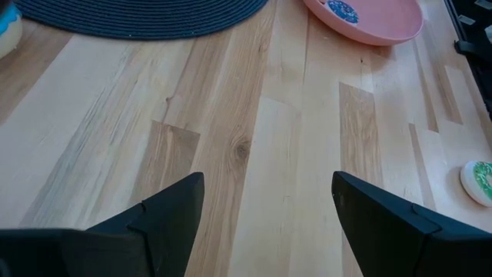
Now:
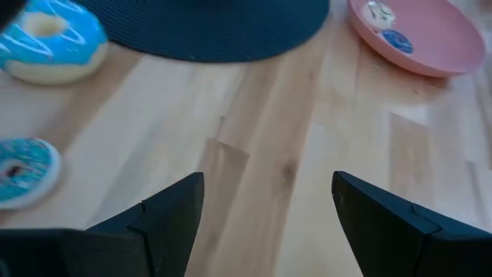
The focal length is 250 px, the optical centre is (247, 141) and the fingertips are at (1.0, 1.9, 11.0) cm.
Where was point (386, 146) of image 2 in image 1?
[336, 116]
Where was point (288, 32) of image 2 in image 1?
[235, 5]
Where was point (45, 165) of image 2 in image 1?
out of view
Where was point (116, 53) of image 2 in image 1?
[38, 33]
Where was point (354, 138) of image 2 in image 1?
[306, 110]
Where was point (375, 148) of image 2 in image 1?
[326, 120]
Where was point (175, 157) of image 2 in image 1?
[119, 143]
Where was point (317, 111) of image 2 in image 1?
[267, 86]
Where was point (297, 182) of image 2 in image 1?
[249, 160]
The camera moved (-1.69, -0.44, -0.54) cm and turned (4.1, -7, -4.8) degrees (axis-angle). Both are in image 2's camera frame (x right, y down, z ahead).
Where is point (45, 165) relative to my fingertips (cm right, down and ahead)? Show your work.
In image 1: out of view, so can't triangulate
Depth by eye ~ 17.2 cm
Right of the camera ~ -14.1 cm
Down from the camera ~ 1.6 cm
Offset = (right, down, depth) - fingertips = (-14.1, 1.6, 17.2) - (1.0, 1.9, 11.0) = (-15.1, -0.3, 6.2) cm
Is that point where the fingertips would close? no
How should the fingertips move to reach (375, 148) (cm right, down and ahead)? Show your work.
In image 1: (326, 120)
Lens distortion: small, but there's too little parallax to triangulate reliably
Depth by eye ~ 25.4 cm
Right of the camera = (x - centre x) * depth / focal length = (375 - 247) * 25.4 / 250 = 13.0 cm
Down from the camera = (y - centre y) * depth / focal length = (148 - 141) * 25.4 / 250 = 0.7 cm
Offset = (right, down, depth) - fingertips = (13.0, 0.7, 25.4) - (1.0, 1.9, 11.0) = (12.0, -1.2, 14.4) cm
Is that point where the fingertips would close? no
